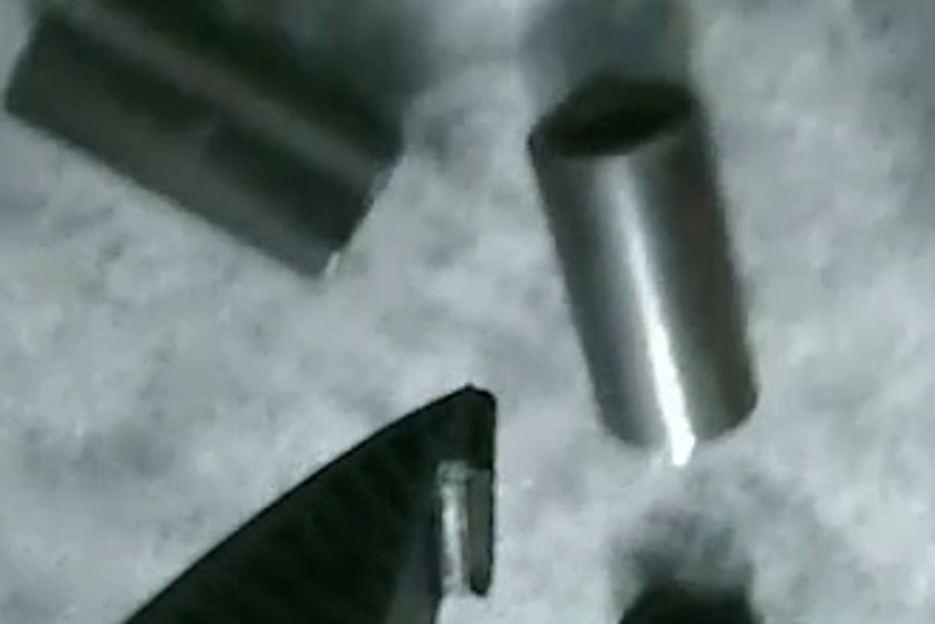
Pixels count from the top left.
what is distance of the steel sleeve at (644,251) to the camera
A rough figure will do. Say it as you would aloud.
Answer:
One hundred twenty-two millimetres.
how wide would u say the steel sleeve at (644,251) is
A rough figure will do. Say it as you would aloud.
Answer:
Seventeen millimetres.
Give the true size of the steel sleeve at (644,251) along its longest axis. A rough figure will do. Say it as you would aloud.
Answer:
Thirty-eight millimetres.
